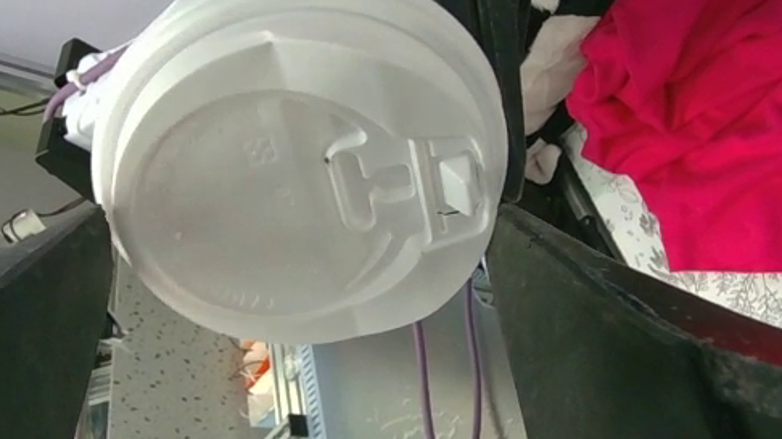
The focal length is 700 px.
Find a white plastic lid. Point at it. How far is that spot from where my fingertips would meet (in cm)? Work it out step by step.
Where the fingertips would meet: pixel (298, 212), depth ~ 14.9 cm
White plastic lid: pixel (298, 139), depth ~ 12.9 cm
Forward = object depth - fingertip depth = 12.9 - 14.9 = -2.0 cm
Right of the fingertips ~ 0.0 cm
Down from the fingertips ~ -1.6 cm
Distance = sqrt(forward**2 + right**2 + down**2) = sqrt((-2.0)**2 + 0.0**2 + (-1.6)**2) = 2.6 cm
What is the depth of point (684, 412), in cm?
7.1
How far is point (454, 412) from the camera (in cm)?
67.5
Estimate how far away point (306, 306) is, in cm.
15.0
